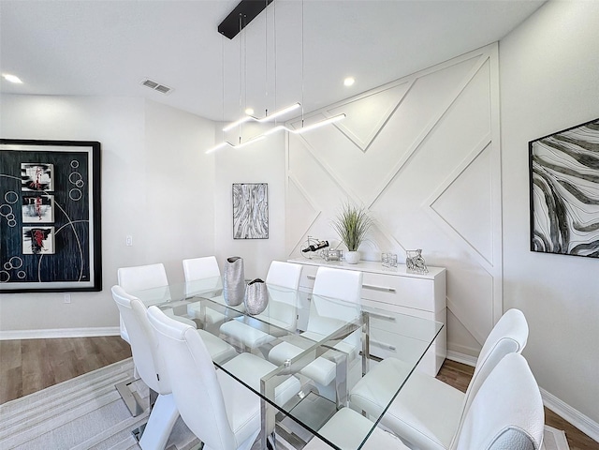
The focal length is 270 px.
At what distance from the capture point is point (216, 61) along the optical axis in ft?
8.75

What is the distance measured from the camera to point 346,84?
3154 millimetres

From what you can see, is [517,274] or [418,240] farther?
[418,240]

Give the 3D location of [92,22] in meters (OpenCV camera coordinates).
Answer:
(-1.66, -1.61, 2.15)

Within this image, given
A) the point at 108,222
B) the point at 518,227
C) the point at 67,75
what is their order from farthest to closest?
the point at 108,222, the point at 67,75, the point at 518,227

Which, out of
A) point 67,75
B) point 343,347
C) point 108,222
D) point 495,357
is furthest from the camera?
point 108,222

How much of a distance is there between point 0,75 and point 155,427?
385cm

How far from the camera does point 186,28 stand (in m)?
2.21

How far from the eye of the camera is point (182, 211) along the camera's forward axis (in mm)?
3848

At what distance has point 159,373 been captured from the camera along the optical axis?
1521 millimetres

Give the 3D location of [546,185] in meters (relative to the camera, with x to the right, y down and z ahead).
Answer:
(1.87, -0.30, 2.04)

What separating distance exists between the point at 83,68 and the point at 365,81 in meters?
3.00

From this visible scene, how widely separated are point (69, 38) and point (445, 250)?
400 centimetres

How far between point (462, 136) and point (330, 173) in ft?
5.17

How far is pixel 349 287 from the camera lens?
235cm

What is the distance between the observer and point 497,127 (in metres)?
2.47

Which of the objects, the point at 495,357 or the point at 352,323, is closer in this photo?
the point at 495,357

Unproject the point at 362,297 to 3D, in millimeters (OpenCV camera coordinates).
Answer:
(657, 755, 2799)

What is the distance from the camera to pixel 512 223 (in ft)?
7.71

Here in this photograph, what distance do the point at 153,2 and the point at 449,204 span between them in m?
3.07

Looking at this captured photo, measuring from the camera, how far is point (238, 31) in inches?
87.6

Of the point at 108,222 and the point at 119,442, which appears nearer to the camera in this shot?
the point at 119,442

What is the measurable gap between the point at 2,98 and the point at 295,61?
140 inches
